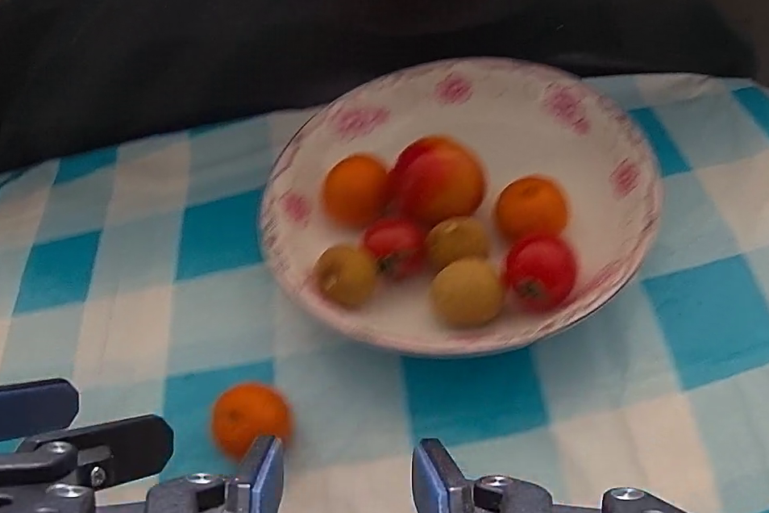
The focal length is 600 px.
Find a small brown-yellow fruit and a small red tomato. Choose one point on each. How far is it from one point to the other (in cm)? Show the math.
Small brown-yellow fruit: pixel (467, 295), depth: about 23.0 cm
Small red tomato: pixel (538, 263), depth: about 21.9 cm
Difference in the image plane: about 2.9 cm
Depth difference = 23.0 - 21.9 = 1.1 cm
Distance = sqrt(difference in the image plane^2 + depth difference^2) = sqrt(2.9^2 + 1.1^2) = 3.1 cm
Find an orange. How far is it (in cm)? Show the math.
Location: (247, 412)
Opposite edges: (211, 430), (289, 405)
Size in pixels = sqrt((289 - 211)^2 + (430 - 405)^2) = 82 px
True size: about 3.3 cm
Depth = focal length * true size / size in pixels = 600 * 3.3 / 82 = 24.1 cm
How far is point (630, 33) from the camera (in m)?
0.29
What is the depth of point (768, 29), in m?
0.26
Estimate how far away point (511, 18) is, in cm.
29.3
